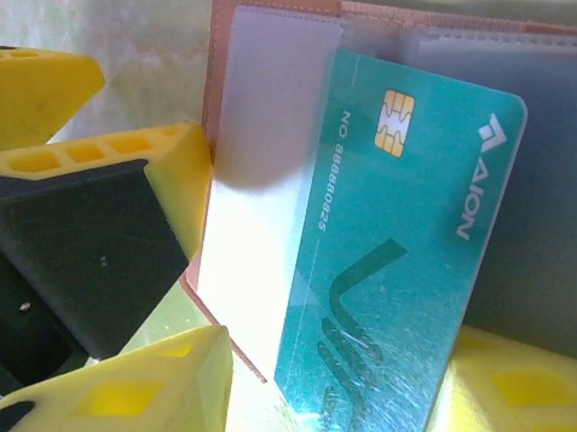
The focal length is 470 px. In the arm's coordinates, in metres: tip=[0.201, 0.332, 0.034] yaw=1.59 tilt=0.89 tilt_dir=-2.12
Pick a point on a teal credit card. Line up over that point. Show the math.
Teal credit card: pixel (409, 257)
Where the gripper would land: (337, 338)
Gap right in the picture: about 0.019 m
Gap up in the picture: about 0.020 m
Picture right, in the arm's axes = (cos(yaw), sin(yaw)) = (cos(1.59), sin(1.59)) = (-0.019, 1.000)
Picture up, in the arm's axes = (-sin(yaw), cos(yaw)) = (-1.000, -0.019)
Move = gap right * picture right + gap up * picture up = 0.019 * (-0.019, 1.000) + 0.020 * (-1.000, -0.019) = (-0.020, 0.019) m
Target = tip + move = (0.201, 0.332) + (-0.020, 0.019) = (0.181, 0.351) m
Distance to move = sqrt((-0.020)^2 + 0.019^2) = 0.028 m
Lined up before the move (within 0.02 m)? 0.028 >= 0.02, so no
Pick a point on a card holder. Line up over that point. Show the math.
Card holder: pixel (275, 74)
Where the gripper would land: (337, 338)
Gap right in the picture: about -0.034 m
Gap up in the picture: about 0.061 m
Picture right, in the arm's axes = (cos(yaw), sin(yaw)) = (cos(1.59), sin(1.59)) = (-0.019, 1.000)
Picture up, in the arm's axes = (-sin(yaw), cos(yaw)) = (-1.000, -0.019)
Move = gap right * picture right + gap up * picture up = -0.034 * (-0.019, 1.000) + 0.061 * (-1.000, -0.019) = (-0.060, -0.035) m
Target = tip + move = (0.201, 0.332) + (-0.060, -0.035) = (0.141, 0.297) m
Distance to move = sqrt((-0.060)^2 + (-0.035)^2) = 0.069 m
Lined up before the move (within 0.02 m)? 0.069 >= 0.02, so no
